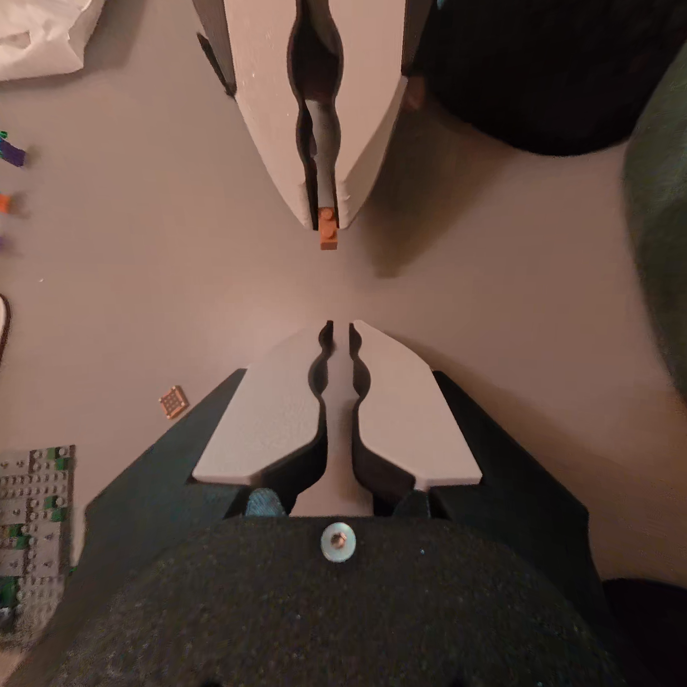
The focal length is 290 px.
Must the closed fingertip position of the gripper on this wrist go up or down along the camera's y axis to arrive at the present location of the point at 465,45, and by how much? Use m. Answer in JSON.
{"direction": "up", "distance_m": 0.147}

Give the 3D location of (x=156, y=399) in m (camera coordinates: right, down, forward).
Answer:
(-0.125, 0.038, 0.194)

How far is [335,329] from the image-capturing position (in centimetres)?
16.8

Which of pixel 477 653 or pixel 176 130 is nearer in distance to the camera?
pixel 477 653

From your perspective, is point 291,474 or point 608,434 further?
point 608,434

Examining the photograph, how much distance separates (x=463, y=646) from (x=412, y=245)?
0.159 meters

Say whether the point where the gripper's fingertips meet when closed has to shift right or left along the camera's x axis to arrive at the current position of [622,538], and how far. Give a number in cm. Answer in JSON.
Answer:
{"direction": "right", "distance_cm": 11.9}

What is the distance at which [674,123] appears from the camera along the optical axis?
0.116 meters

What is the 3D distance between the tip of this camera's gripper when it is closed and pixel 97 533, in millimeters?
110

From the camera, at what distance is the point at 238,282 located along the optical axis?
0.190m

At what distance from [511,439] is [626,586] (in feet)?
0.363

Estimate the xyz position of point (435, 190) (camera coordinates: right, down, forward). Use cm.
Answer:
(5.2, -8.7, 16.3)

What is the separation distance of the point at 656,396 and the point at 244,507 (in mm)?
170

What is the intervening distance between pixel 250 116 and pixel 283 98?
1.5cm

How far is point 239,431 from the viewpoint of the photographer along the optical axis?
0.073 m

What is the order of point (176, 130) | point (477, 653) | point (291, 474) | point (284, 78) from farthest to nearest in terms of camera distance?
point (176, 130), point (284, 78), point (291, 474), point (477, 653)

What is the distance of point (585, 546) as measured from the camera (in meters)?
0.053

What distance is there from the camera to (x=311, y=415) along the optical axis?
78mm

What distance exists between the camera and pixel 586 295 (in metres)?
0.137

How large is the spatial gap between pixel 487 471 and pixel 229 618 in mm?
55

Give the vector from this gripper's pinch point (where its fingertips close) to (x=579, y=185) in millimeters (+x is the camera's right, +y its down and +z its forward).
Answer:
(119, -70, 0)

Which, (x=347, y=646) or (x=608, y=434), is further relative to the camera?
(x=608, y=434)

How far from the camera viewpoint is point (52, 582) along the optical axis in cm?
18.7

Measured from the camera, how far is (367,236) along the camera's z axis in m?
0.171

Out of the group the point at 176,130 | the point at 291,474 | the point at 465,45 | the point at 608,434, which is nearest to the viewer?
the point at 291,474

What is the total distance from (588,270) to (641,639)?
146 mm

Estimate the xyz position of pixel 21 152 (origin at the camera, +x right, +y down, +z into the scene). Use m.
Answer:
(-0.299, -0.177, 0.268)
